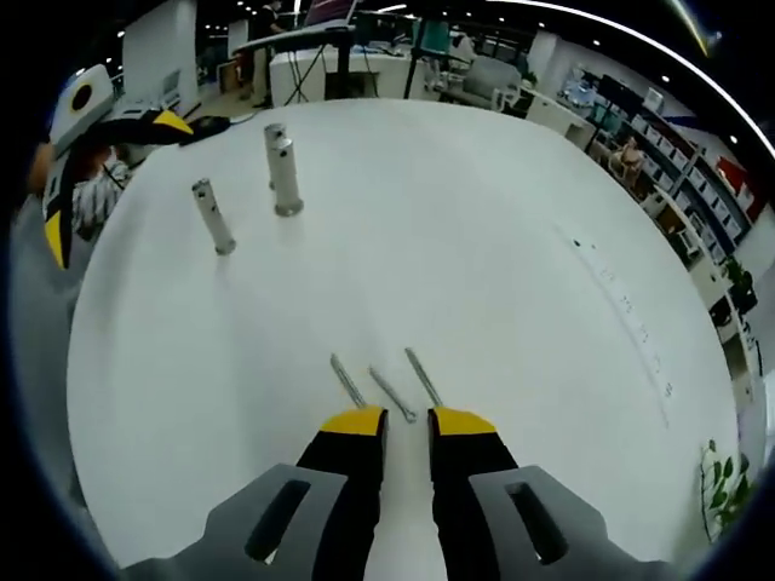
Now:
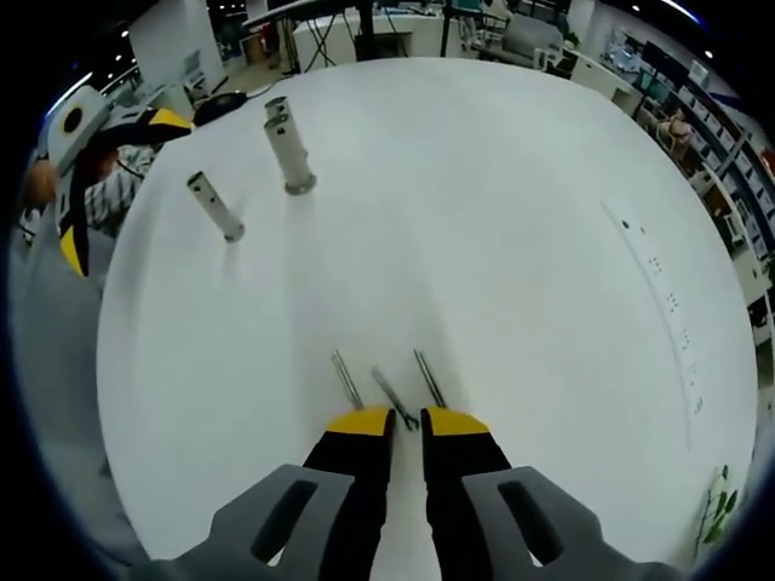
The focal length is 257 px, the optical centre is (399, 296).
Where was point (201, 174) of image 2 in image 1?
[207, 182]
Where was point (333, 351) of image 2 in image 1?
[331, 355]
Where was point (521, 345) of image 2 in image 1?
[495, 345]
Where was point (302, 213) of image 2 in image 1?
[291, 232]
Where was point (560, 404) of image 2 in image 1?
[537, 394]
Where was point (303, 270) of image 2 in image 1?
[295, 282]
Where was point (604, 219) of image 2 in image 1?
[557, 240]
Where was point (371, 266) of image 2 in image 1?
[358, 280]
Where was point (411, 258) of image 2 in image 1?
[393, 274]
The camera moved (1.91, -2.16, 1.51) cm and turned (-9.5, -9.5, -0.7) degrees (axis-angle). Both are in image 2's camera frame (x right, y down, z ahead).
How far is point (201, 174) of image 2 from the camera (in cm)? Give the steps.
Same point in image 1: (207, 182)
Lens distortion: too large to triangulate
Estimated depth ≈ 10.7 cm
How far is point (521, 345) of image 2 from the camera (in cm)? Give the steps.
Same point in image 1: (495, 345)
Lens distortion: too large to triangulate
Estimated depth ≈ 13.9 cm
